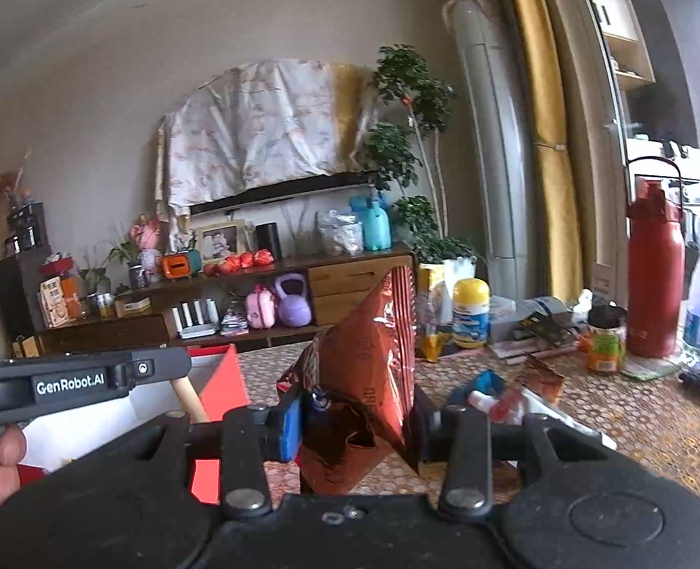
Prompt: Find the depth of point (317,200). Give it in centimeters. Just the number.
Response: 202.0

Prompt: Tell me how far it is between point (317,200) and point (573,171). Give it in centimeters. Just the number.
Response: 132.6

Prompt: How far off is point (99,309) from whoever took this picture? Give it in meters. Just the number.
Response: 1.974

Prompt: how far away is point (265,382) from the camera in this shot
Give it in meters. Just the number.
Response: 0.582

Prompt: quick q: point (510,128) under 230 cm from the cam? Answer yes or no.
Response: yes

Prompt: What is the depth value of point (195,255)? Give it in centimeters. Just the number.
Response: 194.6

